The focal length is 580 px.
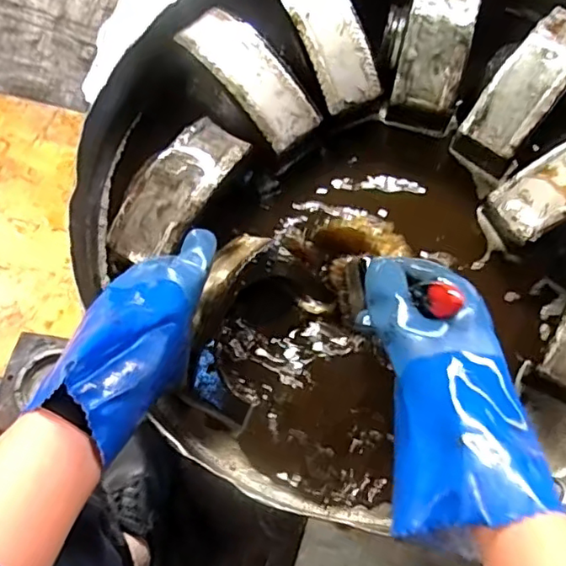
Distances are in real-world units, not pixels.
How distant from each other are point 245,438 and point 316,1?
0.432 metres

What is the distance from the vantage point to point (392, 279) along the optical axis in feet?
1.488

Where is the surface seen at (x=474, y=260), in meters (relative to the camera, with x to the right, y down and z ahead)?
(0.188, -0.021, 0.574)

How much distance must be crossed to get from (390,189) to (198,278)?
249 millimetres

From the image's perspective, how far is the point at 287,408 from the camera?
0.534m

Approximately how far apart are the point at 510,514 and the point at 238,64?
1.498 ft

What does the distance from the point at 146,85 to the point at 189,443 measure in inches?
14.83

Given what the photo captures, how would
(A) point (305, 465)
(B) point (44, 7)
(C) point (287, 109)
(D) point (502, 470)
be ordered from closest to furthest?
(D) point (502, 470), (A) point (305, 465), (C) point (287, 109), (B) point (44, 7)

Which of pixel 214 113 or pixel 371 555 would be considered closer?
pixel 214 113

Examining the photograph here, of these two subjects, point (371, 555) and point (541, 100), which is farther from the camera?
point (371, 555)

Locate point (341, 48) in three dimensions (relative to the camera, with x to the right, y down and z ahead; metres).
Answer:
(0.057, -0.227, 0.583)

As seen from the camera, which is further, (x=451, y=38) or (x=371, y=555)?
(x=371, y=555)

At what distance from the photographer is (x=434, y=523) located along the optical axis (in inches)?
13.91

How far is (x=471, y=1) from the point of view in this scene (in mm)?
591

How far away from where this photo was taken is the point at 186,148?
549 mm

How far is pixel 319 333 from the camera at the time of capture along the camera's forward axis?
22.26 inches

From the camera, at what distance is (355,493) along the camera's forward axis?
514mm

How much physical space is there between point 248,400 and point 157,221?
18.2cm

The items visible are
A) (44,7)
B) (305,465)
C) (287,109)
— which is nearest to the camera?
(305,465)

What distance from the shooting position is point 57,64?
1127 mm

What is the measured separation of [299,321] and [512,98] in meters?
0.289

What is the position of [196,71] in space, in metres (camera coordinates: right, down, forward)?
(-0.085, -0.206, 0.584)

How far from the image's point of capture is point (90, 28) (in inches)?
44.62
